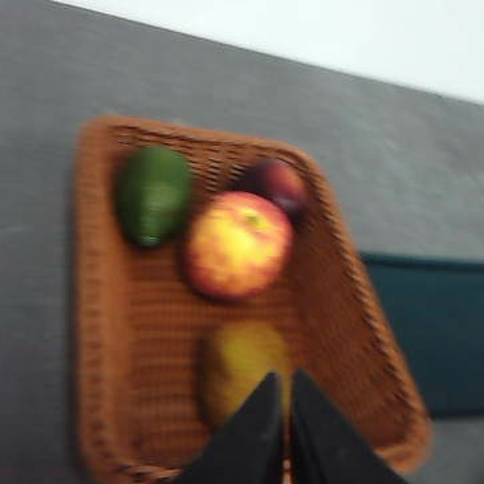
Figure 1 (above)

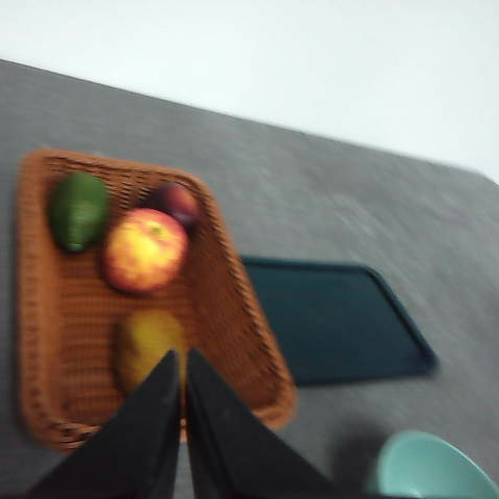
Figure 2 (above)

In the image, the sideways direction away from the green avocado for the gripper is right.
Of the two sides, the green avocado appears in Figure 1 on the left.
